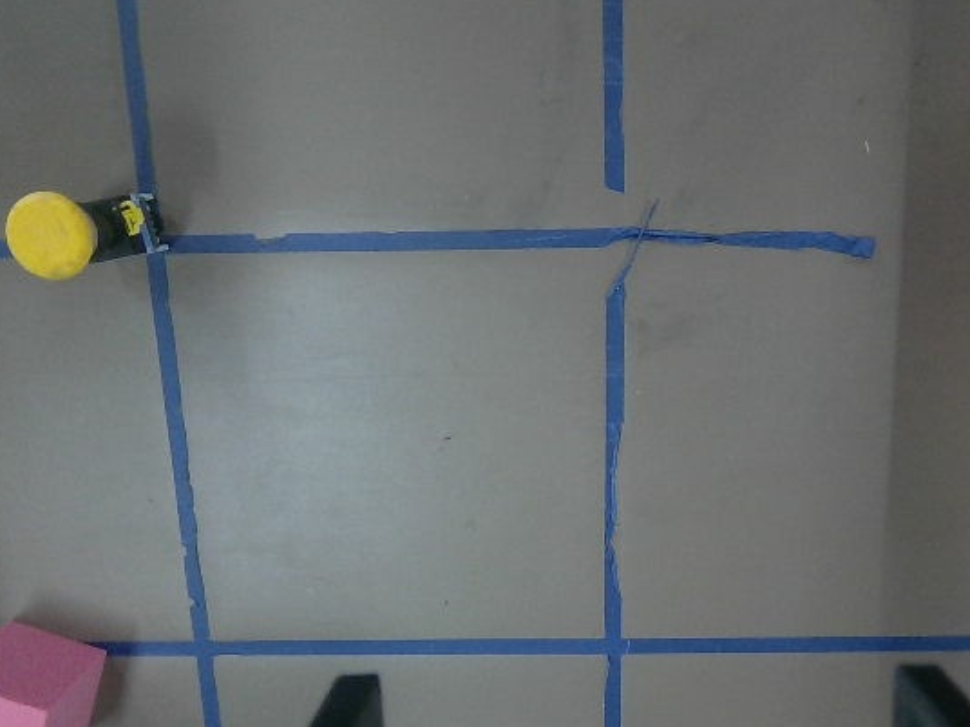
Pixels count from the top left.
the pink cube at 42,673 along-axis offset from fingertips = 0.29 meters
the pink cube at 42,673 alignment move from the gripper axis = left by 0.31 meters, then down by 0.13 meters
